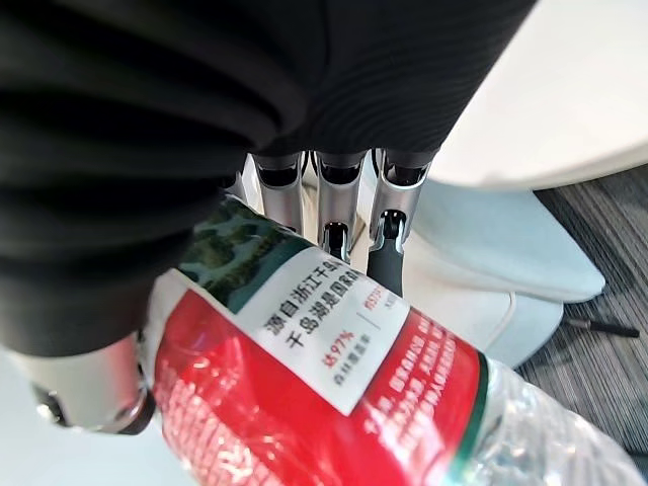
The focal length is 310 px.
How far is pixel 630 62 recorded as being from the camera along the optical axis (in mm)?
149

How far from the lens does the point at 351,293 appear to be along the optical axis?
3.24 inches

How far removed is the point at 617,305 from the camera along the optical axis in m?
0.583

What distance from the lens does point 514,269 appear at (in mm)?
459

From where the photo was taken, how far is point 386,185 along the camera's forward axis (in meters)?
0.129

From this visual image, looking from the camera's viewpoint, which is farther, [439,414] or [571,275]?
[571,275]

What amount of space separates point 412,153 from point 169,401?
3.82 inches

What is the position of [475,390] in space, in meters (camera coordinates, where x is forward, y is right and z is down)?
(0.072, 0.037, 0.031)

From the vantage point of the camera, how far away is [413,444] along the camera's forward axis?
6.4 centimetres

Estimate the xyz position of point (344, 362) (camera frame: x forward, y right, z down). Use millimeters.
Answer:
(71, 7, 25)

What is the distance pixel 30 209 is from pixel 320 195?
0.103m

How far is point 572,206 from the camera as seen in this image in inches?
27.25

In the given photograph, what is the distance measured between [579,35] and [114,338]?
271 millimetres

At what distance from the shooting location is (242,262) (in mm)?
84

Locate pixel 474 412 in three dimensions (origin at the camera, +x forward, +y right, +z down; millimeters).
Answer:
(68, 35, 35)

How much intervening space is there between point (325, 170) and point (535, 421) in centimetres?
9.9

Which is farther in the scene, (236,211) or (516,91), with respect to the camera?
(516,91)

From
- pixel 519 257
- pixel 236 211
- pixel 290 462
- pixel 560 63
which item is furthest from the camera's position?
pixel 519 257

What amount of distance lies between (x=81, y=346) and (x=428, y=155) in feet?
0.355

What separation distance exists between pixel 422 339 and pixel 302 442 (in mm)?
37

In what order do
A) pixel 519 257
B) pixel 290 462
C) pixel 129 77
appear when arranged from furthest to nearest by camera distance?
pixel 519 257
pixel 290 462
pixel 129 77

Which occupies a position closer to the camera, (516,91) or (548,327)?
(516,91)

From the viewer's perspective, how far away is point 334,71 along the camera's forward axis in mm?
54
